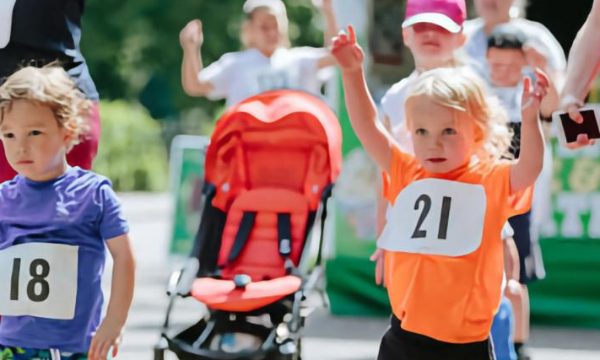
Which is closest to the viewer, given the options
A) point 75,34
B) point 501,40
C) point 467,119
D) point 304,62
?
point 467,119

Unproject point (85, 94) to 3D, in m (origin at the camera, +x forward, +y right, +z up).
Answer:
(10.99, -0.70, 0.28)

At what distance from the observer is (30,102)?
27.8 feet

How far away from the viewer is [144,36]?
79615 millimetres

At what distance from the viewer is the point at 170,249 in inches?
1003

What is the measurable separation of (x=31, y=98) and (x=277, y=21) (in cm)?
1113

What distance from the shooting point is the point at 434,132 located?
8245 millimetres

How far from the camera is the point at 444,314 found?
27.1 feet

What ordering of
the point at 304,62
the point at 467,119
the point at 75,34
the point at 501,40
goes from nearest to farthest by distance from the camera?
1. the point at 467,119
2. the point at 75,34
3. the point at 501,40
4. the point at 304,62

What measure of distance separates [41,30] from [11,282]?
8.68ft

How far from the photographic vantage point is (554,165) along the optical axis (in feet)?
67.7

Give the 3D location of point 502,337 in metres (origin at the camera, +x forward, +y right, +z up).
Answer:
(11.29, 0.68, -0.53)

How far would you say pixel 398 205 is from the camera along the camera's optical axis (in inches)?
331

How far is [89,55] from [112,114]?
18671mm

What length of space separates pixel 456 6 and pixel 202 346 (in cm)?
266

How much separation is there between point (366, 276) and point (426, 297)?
13.3 meters

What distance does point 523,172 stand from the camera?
27.0 ft

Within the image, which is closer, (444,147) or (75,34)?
(444,147)

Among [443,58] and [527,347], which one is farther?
[527,347]

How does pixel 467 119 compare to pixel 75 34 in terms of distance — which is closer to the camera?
pixel 467 119

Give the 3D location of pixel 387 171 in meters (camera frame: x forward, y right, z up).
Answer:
(8.62, 0.22, 0.02)

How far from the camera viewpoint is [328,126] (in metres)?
14.6

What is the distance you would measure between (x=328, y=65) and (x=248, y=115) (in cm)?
474
